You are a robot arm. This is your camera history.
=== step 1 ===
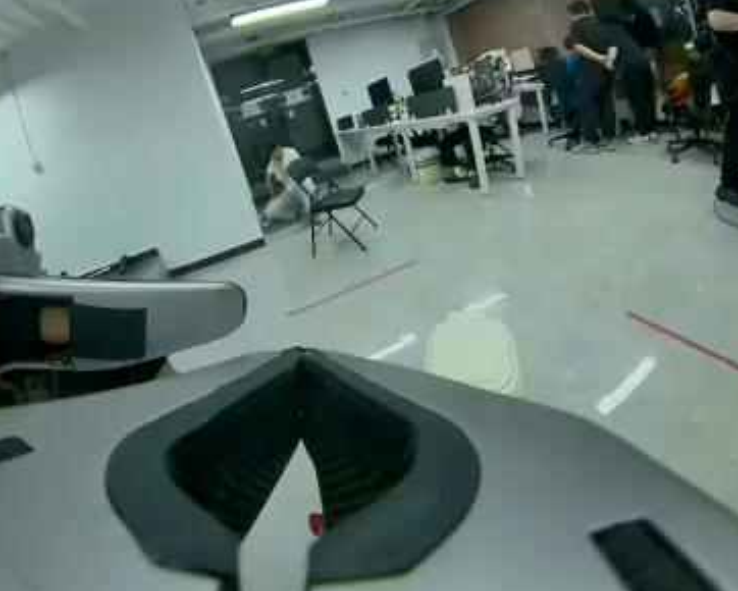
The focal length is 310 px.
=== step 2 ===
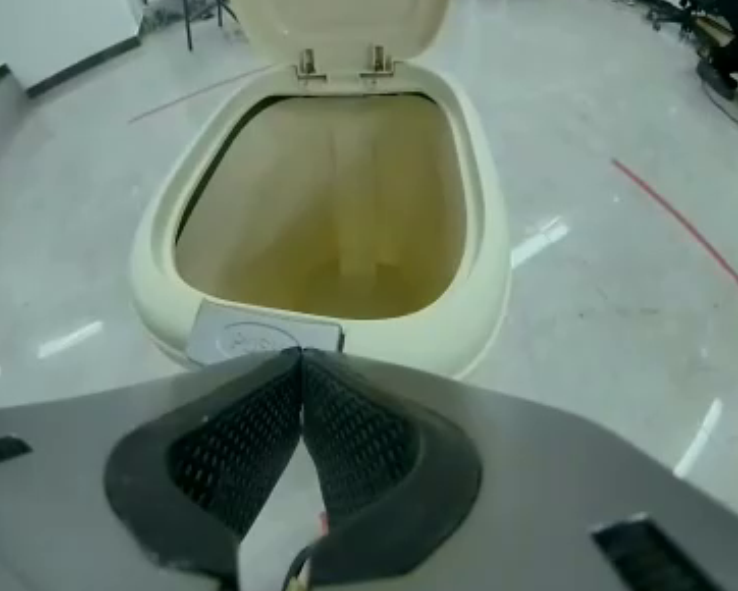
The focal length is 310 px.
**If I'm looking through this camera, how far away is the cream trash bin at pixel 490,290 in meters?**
0.14 meters

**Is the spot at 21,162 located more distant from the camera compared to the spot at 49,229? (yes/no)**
Yes

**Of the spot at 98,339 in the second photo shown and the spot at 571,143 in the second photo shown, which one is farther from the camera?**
The spot at 571,143 in the second photo shown

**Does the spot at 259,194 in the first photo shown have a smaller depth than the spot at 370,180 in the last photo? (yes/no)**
No

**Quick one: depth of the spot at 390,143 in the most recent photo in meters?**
0.30 meters

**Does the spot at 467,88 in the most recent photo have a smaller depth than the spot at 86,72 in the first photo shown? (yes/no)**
Yes

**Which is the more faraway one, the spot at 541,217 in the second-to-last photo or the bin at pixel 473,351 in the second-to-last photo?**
The spot at 541,217 in the second-to-last photo

